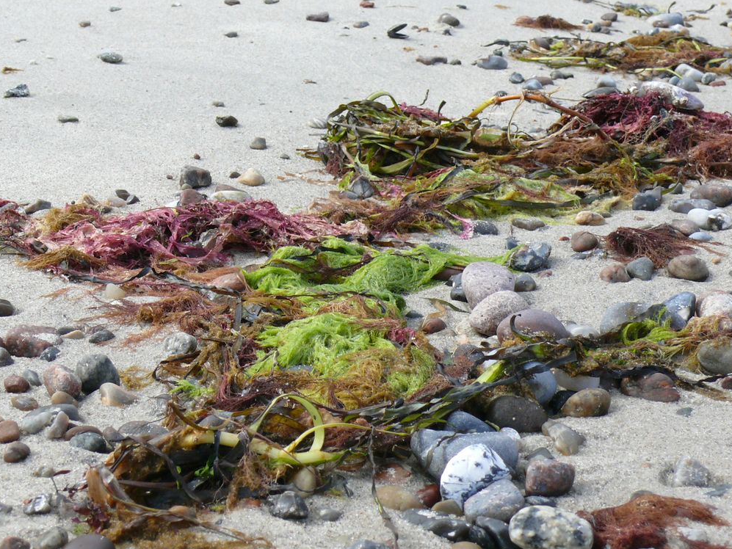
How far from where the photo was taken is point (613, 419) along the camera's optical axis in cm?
248

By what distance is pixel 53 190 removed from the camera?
419 cm

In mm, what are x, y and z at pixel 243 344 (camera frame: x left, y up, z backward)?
(390, -223, -2821)

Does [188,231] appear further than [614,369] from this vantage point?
Yes

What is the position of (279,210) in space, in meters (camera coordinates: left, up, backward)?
(0.40, 0.30, -4.10)

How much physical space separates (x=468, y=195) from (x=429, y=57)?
2566mm

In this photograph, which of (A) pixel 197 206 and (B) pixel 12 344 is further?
(A) pixel 197 206

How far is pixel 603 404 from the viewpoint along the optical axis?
2.51 metres

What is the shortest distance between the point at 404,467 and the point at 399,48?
494cm

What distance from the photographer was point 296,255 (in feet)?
11.4

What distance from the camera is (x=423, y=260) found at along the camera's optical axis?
355cm

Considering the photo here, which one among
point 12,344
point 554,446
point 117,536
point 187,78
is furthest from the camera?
point 187,78

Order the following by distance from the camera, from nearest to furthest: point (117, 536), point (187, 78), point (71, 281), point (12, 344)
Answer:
point (117, 536) → point (12, 344) → point (71, 281) → point (187, 78)

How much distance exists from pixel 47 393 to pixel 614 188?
2950 mm

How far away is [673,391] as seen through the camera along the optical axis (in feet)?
8.51

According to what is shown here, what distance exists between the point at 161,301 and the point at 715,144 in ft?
10.2

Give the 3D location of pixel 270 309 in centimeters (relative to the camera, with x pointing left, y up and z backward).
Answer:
(34, -12, -312)

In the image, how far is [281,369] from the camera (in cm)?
268

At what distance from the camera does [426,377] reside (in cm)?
260

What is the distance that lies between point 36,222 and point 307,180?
137 centimetres

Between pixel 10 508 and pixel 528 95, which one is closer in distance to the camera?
pixel 10 508

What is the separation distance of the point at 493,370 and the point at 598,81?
4.29 metres

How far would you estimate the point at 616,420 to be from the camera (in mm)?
2475
